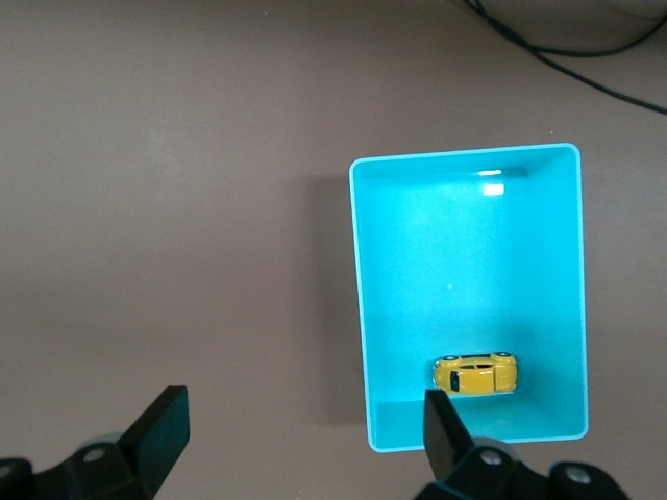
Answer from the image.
The spot at pixel x=463, y=459 is how far from the camera? Report lengths in inches. Leave out the unit.
4.2
What's the depth of the spot at pixel x=517, y=235 in this frame? Report lengths in inches. Leave out the unit.
20.4
How far is it from the spot at pixel x=517, y=235 over to the spot at pixel x=487, y=80? Report lengths in inches. Leave out the unit.
7.9
Distance of the spot at pixel x=337, y=264 relative to the spot at pixel x=56, y=195? Report lengths in inches. Leave out the unit.
15.0
How much distance lies between the spot at pixel x=74, y=29 and the spot at pixel x=127, y=479, point to point? Report lengths in inches. Leave out the unit.
23.9
